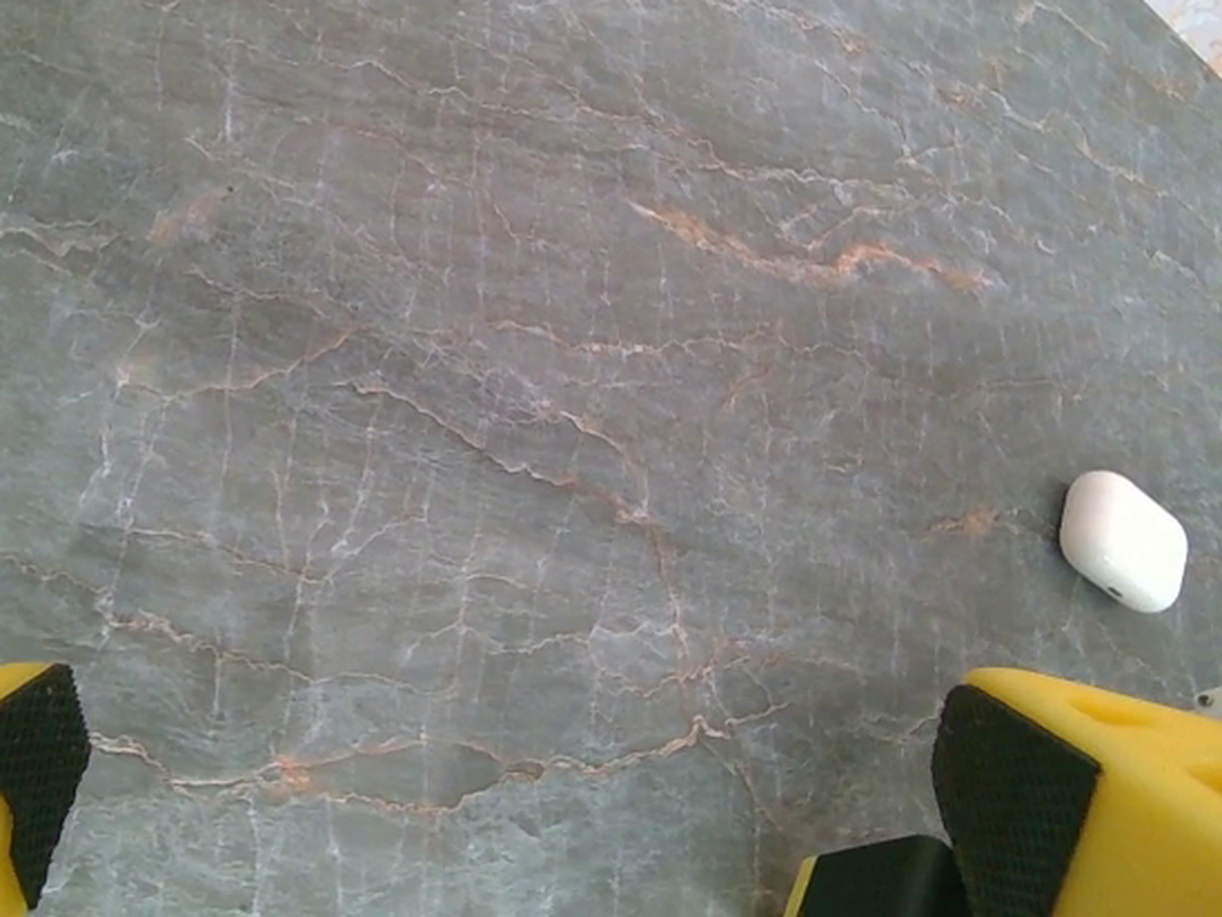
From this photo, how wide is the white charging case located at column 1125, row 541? 0.061 meters wide.
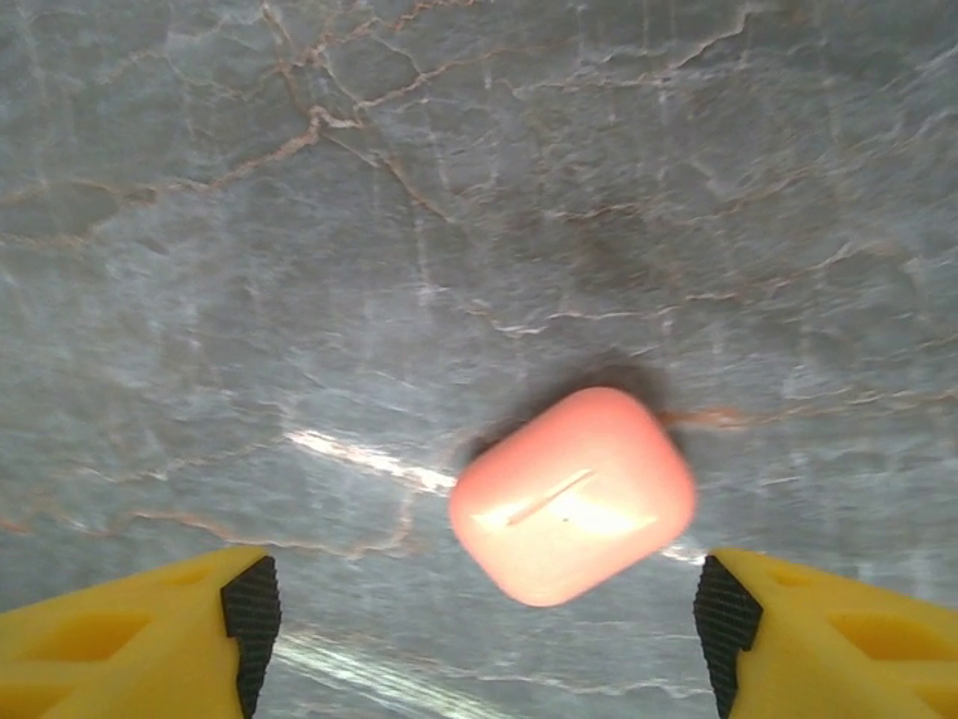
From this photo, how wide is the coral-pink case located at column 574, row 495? 0.058 meters wide.
